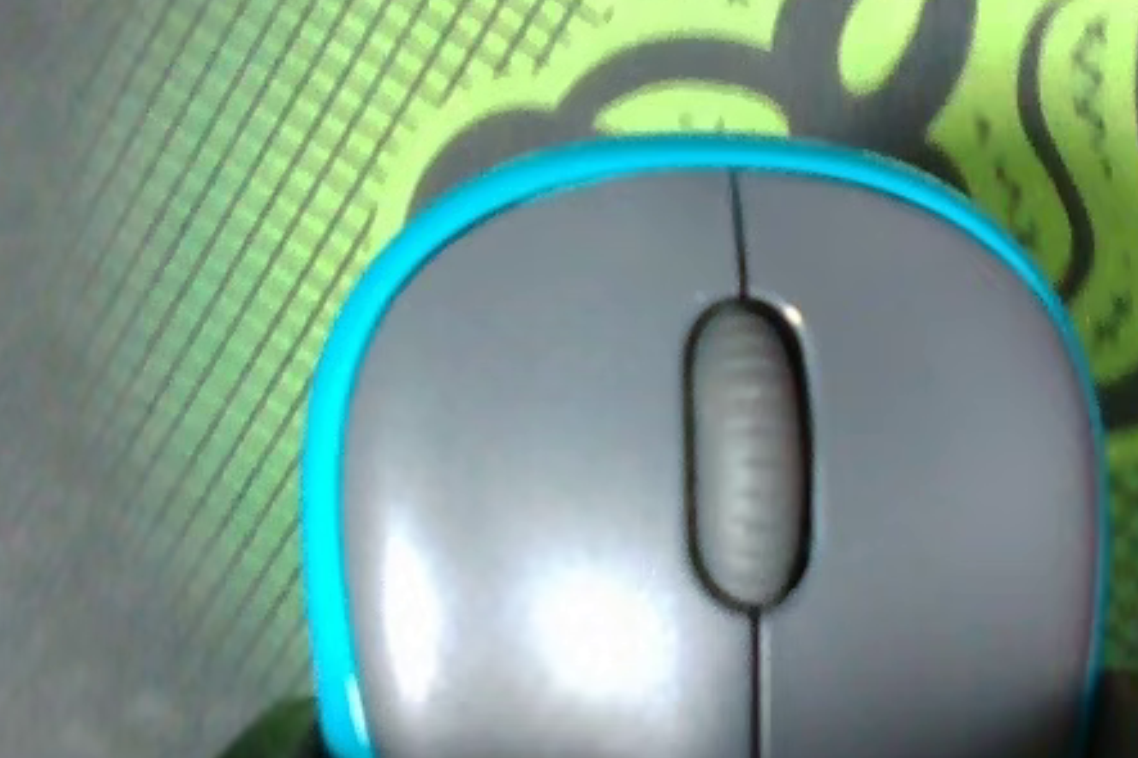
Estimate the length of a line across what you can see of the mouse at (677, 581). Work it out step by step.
Actual span ≈ 5.0 cm
Endpoints: (306, 581), (1103, 581)
Apparent span = 1103 − 306 = 797 px
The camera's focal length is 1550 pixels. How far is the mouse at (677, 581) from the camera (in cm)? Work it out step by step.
Depth = focal length × actual span / apparent span = 1550 × 5.0 / 797 = 9.7 cm
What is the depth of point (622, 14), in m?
0.18
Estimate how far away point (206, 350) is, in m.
0.19
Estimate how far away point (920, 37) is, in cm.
17.5
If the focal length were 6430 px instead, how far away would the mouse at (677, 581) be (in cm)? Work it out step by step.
Depth = focal length × actual span / apparent span = 6430 × 5.0 / 797 = 40.3 cm
